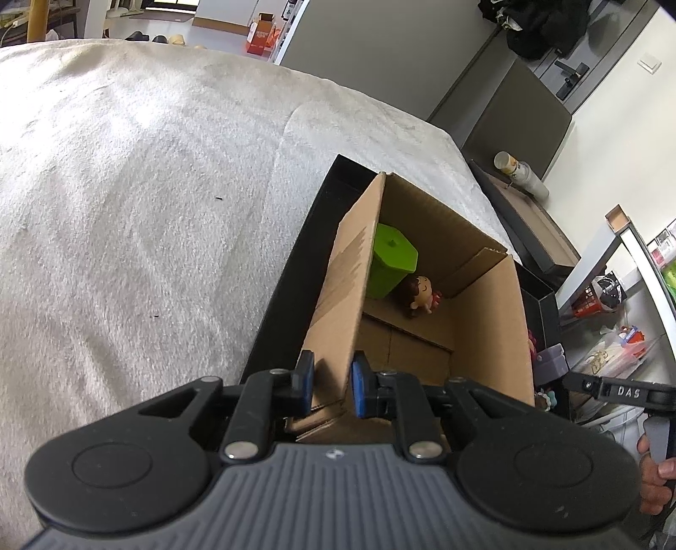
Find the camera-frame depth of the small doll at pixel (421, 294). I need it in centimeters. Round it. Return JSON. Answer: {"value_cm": 27}
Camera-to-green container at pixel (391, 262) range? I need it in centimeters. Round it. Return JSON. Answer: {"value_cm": 24}
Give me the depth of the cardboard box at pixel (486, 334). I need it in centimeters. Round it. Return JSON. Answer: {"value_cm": 26}
